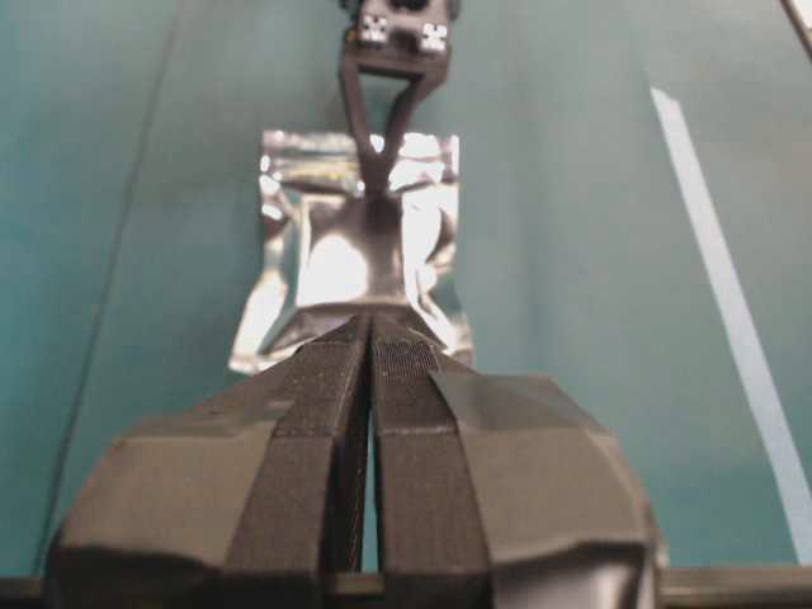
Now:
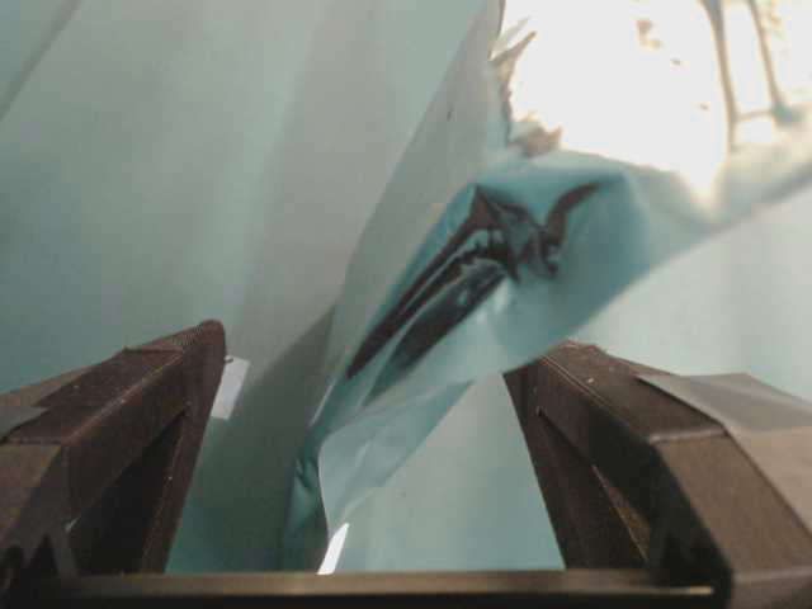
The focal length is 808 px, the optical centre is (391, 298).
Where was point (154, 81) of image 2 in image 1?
[219, 196]
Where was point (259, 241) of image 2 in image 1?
[282, 254]
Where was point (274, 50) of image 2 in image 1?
[268, 166]
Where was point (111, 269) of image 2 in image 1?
[224, 280]
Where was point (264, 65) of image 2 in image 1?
[265, 175]
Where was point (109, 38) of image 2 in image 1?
[195, 182]
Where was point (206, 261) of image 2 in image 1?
[262, 268]
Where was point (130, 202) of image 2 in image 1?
[224, 251]
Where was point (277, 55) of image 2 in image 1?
[270, 168]
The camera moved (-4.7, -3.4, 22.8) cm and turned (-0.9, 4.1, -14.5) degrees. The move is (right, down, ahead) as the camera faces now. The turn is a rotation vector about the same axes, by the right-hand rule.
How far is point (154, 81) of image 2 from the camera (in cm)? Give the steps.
Same point in image 1: (219, 196)
Lens distortion: small
Corrected for the turn = (219, 196) rotated by (0.9, -4.1, 14.5) degrees = (191, 133)
Disparity in y = 133 − 81 = 52 px
Pixels from centre = 133 − 298 = -165 px
Depth = (focal length × move down − pixels from centre × move ahead) ÷ disparity = (808 × (-3.4) − (-165) × 22.8) ÷ 52 = (-2747.2 − (-3762)) ÷ 52 = 1014.8 ÷ 52 = 19.5 cm
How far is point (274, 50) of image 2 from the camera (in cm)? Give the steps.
Same point in image 1: (268, 166)
Lens distortion: small
Corrected for the turn = (268, 166) rotated by (0.9, -4.1, 14.5) degrees = (248, 117)
Disparity in y = 117 − 50 = 67 px
Pixels from centre = 117 − 298 = -181 px
Depth = (focal length × move down − pixels from centre × move ahead) ÷ disparity = (808 × (-3.4) − (-181) × 22.8) ÷ 67 = (-2747.2 − (-4126.8)) ÷ 67 = 1379.6 ÷ 67 = 20.6 cm
